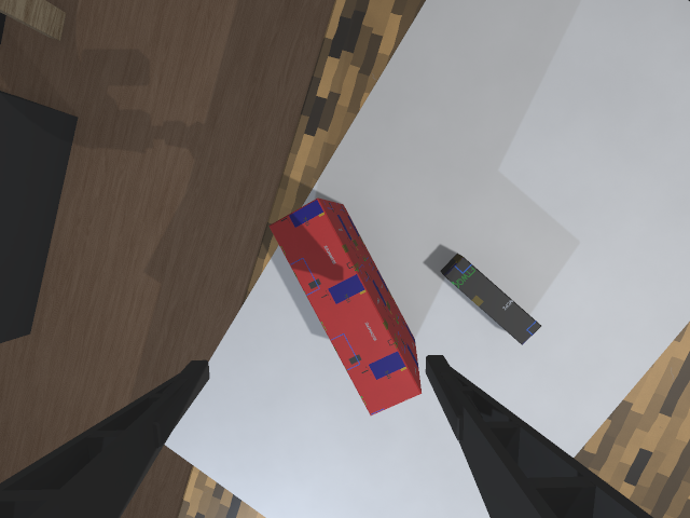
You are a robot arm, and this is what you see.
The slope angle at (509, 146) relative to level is 0°.
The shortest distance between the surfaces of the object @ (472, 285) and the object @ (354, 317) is 1.8 inches.
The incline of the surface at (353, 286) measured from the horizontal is 0°.
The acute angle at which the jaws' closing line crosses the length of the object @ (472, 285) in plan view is 42°.
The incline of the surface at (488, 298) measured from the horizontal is 0°.
